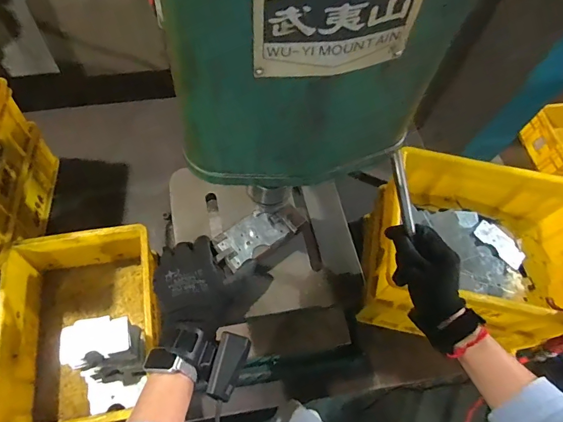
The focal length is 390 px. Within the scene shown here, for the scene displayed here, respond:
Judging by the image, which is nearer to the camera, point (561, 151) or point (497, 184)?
point (497, 184)

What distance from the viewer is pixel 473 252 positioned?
69.5 centimetres

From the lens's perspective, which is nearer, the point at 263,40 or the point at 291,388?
the point at 263,40

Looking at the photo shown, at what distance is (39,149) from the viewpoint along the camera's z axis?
0.809 meters

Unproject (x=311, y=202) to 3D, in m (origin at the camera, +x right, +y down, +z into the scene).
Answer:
(0.044, -0.011, 0.588)

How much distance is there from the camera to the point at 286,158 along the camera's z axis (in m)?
0.260

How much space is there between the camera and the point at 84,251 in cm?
74.9

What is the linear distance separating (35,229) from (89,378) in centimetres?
37.1

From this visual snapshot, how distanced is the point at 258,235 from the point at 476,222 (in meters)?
0.429

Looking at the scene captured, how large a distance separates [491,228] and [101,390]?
729 mm

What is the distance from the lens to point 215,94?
21.2 centimetres

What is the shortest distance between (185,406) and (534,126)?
217.4 cm

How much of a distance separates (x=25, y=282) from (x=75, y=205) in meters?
0.202

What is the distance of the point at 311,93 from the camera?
0.216m

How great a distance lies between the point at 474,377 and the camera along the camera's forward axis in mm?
460

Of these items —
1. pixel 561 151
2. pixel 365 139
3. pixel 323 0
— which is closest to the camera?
pixel 323 0

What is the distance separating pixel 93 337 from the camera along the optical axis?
21.32 inches

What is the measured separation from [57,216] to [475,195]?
86.3 centimetres

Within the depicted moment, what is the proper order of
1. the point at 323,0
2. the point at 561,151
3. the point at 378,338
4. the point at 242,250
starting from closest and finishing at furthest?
the point at 323,0 < the point at 242,250 < the point at 378,338 < the point at 561,151

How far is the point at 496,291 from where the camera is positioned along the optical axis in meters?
0.666

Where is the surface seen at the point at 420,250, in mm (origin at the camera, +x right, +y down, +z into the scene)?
(163, 48, 470)

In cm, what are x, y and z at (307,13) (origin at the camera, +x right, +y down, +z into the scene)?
(1.1, -8.7, 17.7)

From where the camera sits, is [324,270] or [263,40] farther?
[324,270]
